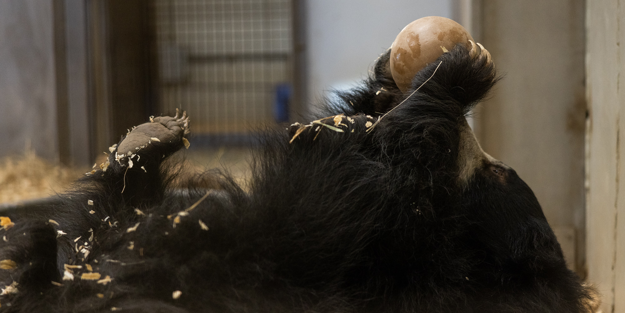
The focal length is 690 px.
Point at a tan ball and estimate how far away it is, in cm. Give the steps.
Pixel: (423, 46)
Endpoints: (390, 70), (456, 23)
Apparent span = sqrt((456 - 390)**2 + (70 - 23)**2) = 81 px
Actual span ~ 16.5 cm
Distance = focal length * actual span / apparent span = 690 * 16.5 / 81 = 140.6 cm
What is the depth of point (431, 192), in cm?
131.3
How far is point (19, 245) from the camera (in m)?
1.237
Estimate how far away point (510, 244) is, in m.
1.370
